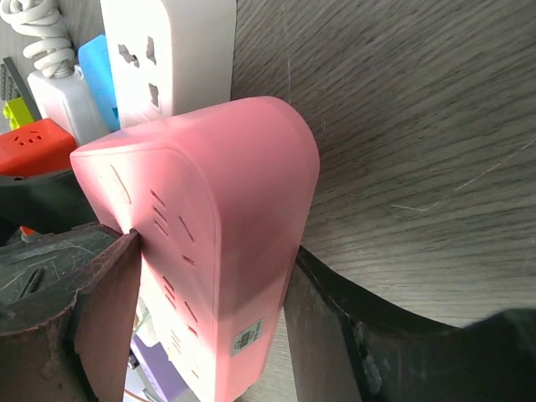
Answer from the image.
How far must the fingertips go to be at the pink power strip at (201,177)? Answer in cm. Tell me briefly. roughly 6.2 cm
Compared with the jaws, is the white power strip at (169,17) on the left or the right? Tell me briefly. The white power strip at (169,17)? left.
